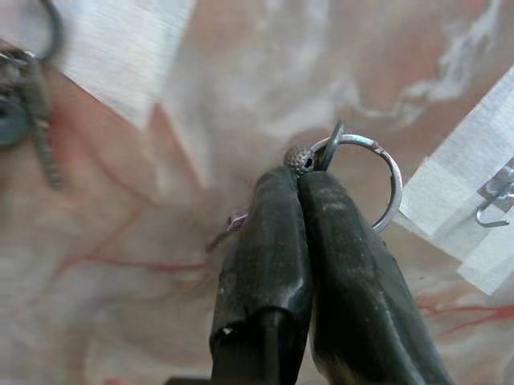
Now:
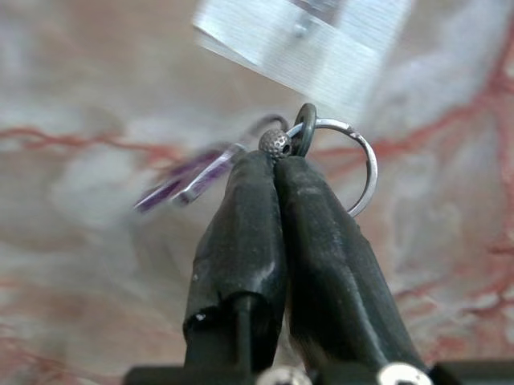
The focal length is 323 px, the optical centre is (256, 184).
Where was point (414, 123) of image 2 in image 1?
out of view
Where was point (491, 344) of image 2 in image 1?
out of view
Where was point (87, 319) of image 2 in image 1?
out of view
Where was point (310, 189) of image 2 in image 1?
on the gripper
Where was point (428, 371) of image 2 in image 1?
on the gripper
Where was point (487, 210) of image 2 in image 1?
out of view
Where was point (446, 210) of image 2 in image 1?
out of view
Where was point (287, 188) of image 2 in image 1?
on the gripper
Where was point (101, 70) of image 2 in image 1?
hidden
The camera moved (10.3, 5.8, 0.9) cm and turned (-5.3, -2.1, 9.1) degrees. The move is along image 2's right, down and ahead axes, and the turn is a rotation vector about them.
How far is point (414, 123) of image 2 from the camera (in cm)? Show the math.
In image 1: out of view, so can't triangulate
Depth by eye ≈ 18.8 cm
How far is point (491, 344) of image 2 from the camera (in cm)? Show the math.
In image 1: out of view, so can't triangulate
Depth by eye ≈ 33.9 cm
